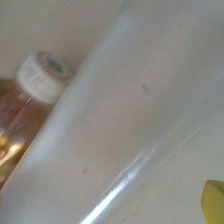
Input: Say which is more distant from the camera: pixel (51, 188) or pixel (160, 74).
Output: Pixel (51, 188) is the farther one.
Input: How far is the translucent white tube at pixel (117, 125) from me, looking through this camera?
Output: The camera is 9.9 cm from the translucent white tube at pixel (117, 125).
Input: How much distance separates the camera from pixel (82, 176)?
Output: About 11.1 cm from the camera.
